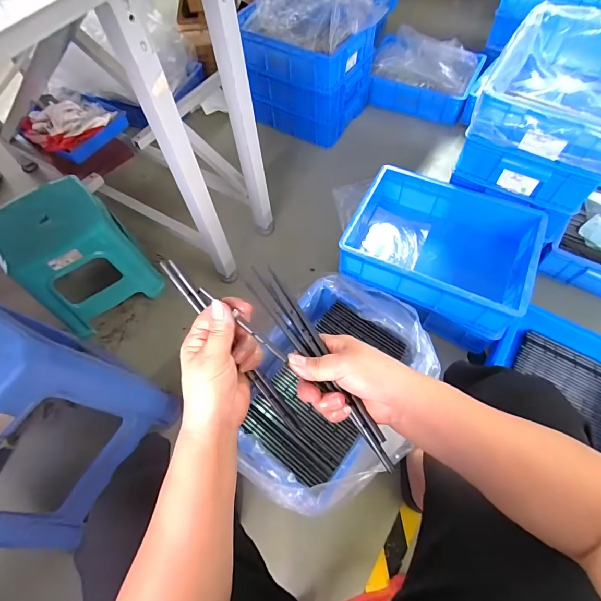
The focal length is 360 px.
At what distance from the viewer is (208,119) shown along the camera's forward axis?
1.388 meters

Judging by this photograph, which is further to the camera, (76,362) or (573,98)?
(573,98)

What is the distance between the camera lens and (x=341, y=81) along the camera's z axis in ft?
3.879

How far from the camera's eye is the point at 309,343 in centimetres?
37.5

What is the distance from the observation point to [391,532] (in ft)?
2.386

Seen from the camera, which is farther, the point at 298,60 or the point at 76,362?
the point at 298,60

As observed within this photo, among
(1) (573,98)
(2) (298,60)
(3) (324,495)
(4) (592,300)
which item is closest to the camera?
(3) (324,495)

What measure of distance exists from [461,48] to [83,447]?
1888 millimetres

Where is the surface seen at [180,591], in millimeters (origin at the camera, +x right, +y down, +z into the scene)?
(-95, 230, 283)

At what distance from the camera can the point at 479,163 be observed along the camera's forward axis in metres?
0.900

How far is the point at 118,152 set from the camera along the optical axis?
1174 millimetres

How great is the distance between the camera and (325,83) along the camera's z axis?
1144 millimetres

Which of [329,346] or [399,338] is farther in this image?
[399,338]

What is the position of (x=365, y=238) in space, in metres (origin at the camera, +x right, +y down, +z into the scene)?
(0.174, -0.167, 0.959)

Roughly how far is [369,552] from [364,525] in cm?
4.7

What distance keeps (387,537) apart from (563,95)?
3.787 ft

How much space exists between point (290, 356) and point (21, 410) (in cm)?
42.9

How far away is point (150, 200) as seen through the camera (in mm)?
1432

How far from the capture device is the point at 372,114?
1.485 meters

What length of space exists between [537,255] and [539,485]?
651mm

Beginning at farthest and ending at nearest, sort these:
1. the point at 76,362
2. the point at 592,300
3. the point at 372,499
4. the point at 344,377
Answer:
the point at 592,300, the point at 372,499, the point at 76,362, the point at 344,377

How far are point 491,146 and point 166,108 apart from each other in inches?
28.31

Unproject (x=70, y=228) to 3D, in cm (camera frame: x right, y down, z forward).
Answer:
(-57.7, -18.0, 89.8)
